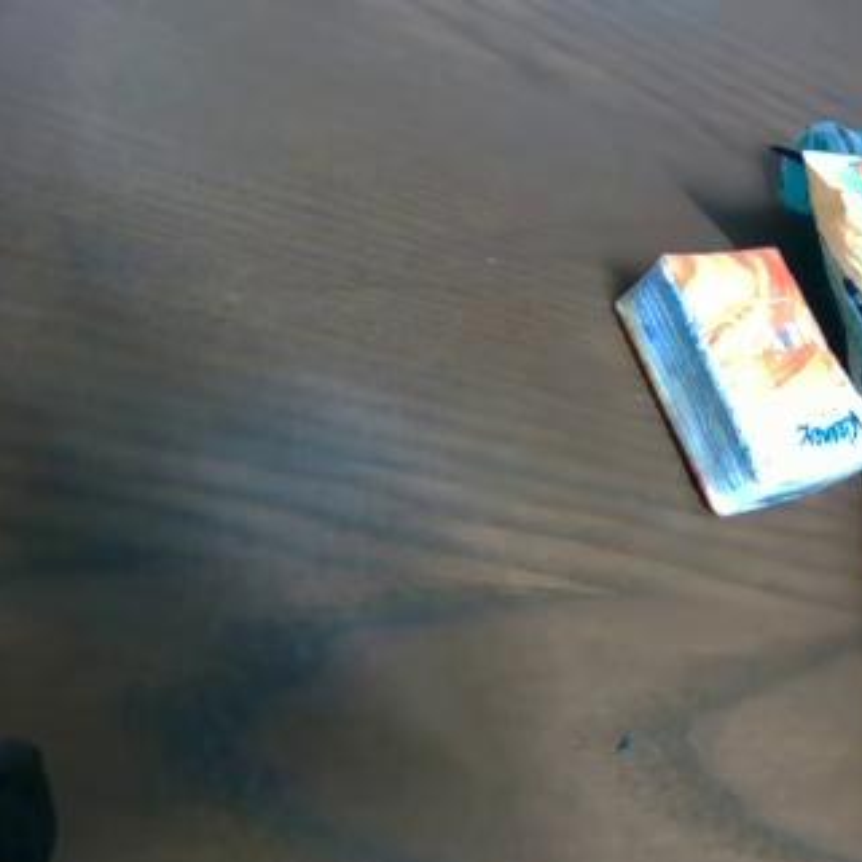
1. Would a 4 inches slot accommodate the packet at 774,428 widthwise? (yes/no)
yes
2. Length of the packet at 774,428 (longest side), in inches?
It comes to about 2.9 inches.
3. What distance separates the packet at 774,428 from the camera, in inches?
Roughly 9.2 inches from the viewpoint.
